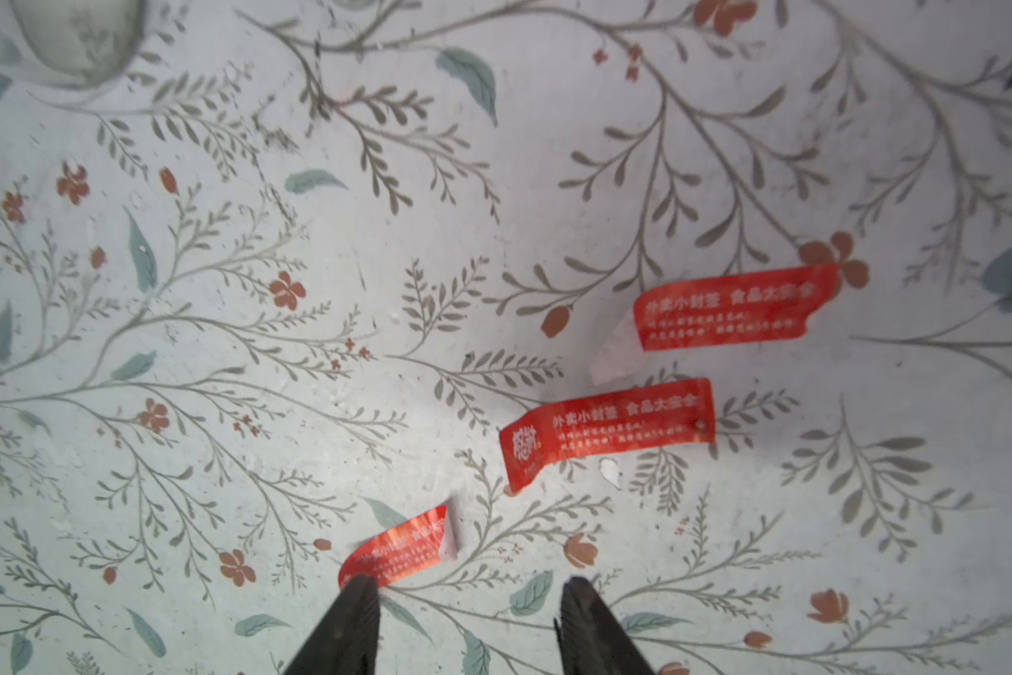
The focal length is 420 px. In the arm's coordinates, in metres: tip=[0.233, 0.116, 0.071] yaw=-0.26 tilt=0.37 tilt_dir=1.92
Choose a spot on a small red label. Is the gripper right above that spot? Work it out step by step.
Small red label: at (657, 415)
Where the gripper would land: (507, 485)
Offset right in the image ≈ 0.051 m
Offset up in the image ≈ 0.027 m
Image right, in the arm's axes = (cos(yaw), sin(yaw)) = (cos(-0.26), sin(-0.26)) = (0.966, -0.257)
Image up, in the arm's axes = (-sin(yaw), cos(yaw)) = (0.257, 0.966)
Move = offset right × image right + offset up × image up = 0.051 × (0.966, -0.257) + 0.027 × (0.257, 0.966) = (0.056, 0.013) m
Goal = tip + move = (0.233, 0.116) + (0.056, 0.013) = (0.289, 0.129) m
Distance to move = √(0.056² + 0.013²) = 0.057 m
Lined up (within 0.02 m)? 0.057 ≥ 0.02, so no
